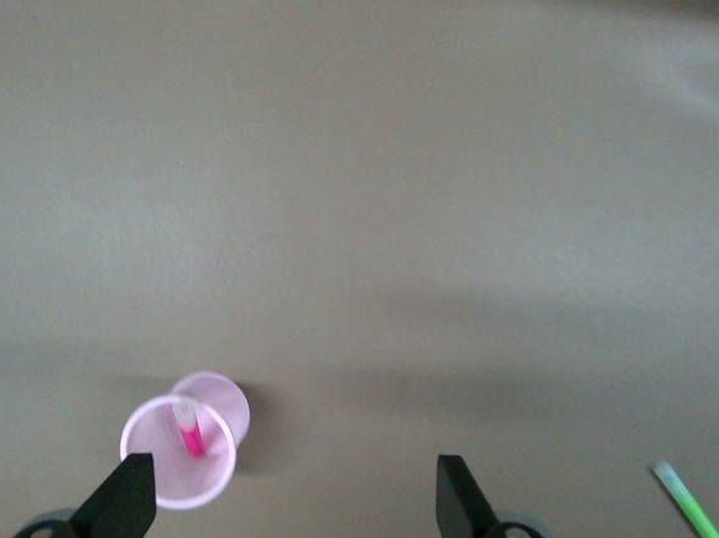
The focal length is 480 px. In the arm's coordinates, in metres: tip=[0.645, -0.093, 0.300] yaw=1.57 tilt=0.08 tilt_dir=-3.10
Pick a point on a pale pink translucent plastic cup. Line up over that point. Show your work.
Pale pink translucent plastic cup: pixel (181, 449)
Spot straight below the gripper: (318, 364)
Offset right in the image ≈ -0.132 m
Offset up in the image ≈ -0.078 m
Image right, in the arm's axes = (cos(yaw), sin(yaw)) = (cos(1.57), sin(1.57)) = (0.001, 1.000)
Image up, in the arm's axes = (-sin(yaw), cos(yaw)) = (-1.000, 0.001)
Move = offset right × image right + offset up × image up = -0.132 × (0.001, 1.000) + (-0.078) × (-1.000, 0.001) = (0.078, -0.132) m
Goal = tip + move = (0.645, -0.093) + (0.078, -0.132) = (0.723, -0.225) m
Distance to move = √(0.078² + (-0.132)²) = 0.153 m
Lined up to begin with (within 0.02 m)? 0.153 ≥ 0.02, so no
